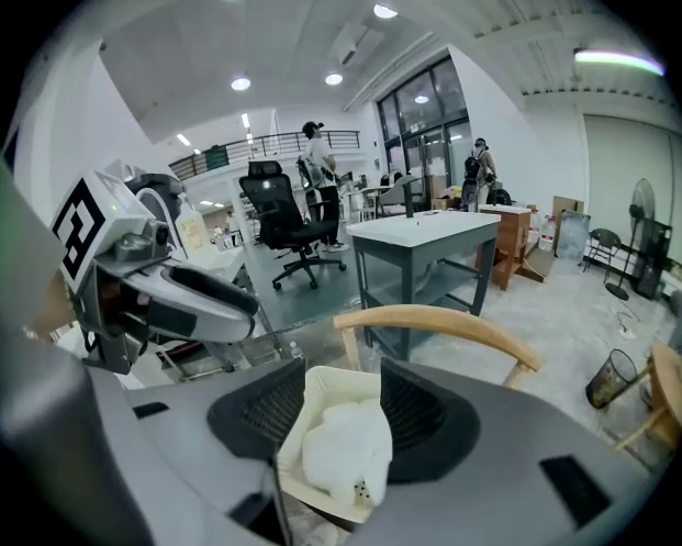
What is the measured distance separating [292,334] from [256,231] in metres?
4.96

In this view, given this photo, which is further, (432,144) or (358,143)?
(358,143)

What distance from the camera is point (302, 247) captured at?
1451mm

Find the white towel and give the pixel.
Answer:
(346, 448)

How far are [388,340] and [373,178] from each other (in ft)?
21.31

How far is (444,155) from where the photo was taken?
3565 mm

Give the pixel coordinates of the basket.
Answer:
[323,379]

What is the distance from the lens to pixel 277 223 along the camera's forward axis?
3.968 feet

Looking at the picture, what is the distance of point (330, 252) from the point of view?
218.0cm

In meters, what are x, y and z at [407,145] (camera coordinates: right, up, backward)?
(2.155, 4.143, -4.441)

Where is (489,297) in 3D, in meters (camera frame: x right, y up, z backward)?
(1.354, -0.210, -1.209)

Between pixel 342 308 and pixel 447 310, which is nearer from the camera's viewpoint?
pixel 447 310

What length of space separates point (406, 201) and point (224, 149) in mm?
6217

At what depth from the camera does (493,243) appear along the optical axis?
0.68 metres

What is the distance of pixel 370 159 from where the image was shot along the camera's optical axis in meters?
5.69

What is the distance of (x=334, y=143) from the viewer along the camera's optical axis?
5369 millimetres

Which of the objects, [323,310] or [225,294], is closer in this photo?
[225,294]

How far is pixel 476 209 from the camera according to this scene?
93.65 inches

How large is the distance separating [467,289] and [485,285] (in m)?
0.58
